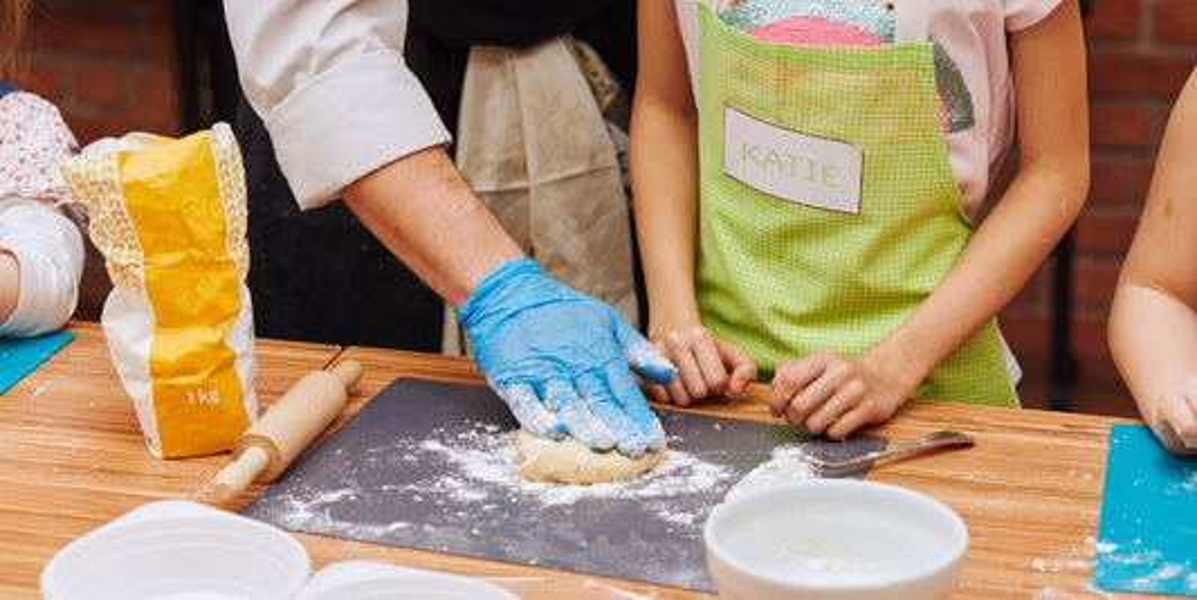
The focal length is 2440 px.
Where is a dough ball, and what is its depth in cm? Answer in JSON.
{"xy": [578, 461], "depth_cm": 157.5}
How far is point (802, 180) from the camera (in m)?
1.808
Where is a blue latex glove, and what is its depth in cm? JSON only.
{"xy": [564, 360], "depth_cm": 167.9}
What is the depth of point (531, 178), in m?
2.082
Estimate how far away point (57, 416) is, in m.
1.691
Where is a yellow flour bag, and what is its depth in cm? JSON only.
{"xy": [176, 282], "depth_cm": 159.8}
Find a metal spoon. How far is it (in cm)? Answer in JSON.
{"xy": [894, 450], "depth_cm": 161.6}
